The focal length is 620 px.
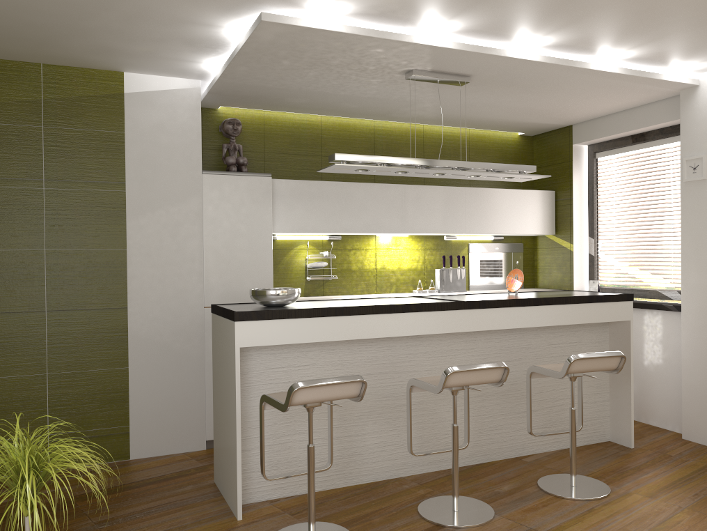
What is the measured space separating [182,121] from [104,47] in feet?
2.64

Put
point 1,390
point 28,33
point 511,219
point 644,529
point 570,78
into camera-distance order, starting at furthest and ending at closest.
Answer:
point 511,219, point 570,78, point 1,390, point 28,33, point 644,529

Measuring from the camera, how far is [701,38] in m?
3.84

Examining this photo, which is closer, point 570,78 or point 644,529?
point 644,529

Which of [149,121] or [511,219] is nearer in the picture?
[149,121]

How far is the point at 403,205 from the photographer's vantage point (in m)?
5.43

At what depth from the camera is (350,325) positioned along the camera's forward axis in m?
3.61

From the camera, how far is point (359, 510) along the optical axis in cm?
347

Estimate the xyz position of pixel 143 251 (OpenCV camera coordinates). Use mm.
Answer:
(-1506, -102, 4430)

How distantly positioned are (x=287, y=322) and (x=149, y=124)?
1.98 meters

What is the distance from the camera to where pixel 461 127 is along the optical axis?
19.5 feet

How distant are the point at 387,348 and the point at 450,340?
18.8 inches

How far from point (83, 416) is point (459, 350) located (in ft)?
8.62

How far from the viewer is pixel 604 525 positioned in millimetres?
3231

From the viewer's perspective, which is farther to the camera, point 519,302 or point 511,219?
point 511,219

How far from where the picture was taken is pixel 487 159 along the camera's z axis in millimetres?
6190

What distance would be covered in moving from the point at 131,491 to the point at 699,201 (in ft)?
14.5

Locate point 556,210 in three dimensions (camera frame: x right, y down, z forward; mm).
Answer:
(2014, -549, 6127)

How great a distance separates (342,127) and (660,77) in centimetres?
256

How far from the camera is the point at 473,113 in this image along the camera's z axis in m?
5.40

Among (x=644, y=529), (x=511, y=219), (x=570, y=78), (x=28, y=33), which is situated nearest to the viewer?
(x=644, y=529)

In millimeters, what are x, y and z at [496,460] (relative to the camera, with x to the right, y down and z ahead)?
(992, 1354, 4280)

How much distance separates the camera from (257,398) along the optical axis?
3601mm
